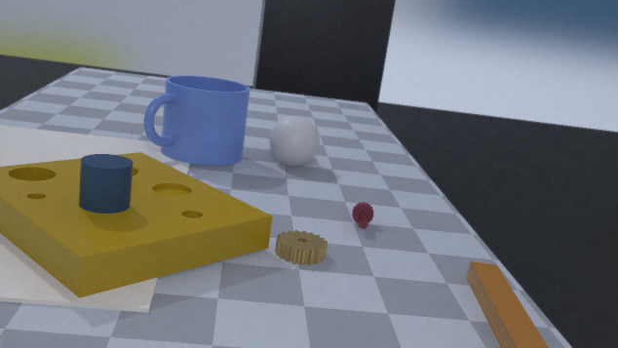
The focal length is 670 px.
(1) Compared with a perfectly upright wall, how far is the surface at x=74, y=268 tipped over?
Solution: 0 degrees
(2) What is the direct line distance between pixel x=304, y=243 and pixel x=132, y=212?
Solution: 12.8 centimeters
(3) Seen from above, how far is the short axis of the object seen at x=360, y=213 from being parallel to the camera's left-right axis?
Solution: 2 degrees
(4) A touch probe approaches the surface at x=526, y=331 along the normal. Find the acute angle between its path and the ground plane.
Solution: 90 degrees
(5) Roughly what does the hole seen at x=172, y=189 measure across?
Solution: 3.0 centimeters
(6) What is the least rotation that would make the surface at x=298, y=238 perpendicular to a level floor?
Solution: 87 degrees
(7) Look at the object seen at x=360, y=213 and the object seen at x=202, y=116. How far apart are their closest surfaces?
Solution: 17.1 centimeters
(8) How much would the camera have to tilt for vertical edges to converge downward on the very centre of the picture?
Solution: 74 degrees
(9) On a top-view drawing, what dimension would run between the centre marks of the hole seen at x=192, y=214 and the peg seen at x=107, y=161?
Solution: 6.2 centimeters
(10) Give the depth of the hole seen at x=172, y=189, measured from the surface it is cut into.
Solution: 0.4 centimeters
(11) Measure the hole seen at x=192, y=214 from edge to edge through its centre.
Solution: 1.5 centimeters
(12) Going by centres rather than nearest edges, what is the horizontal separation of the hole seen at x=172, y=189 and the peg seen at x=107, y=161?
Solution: 6.4 centimeters
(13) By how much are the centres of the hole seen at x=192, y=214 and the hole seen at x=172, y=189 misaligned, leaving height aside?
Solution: 5.4 centimeters
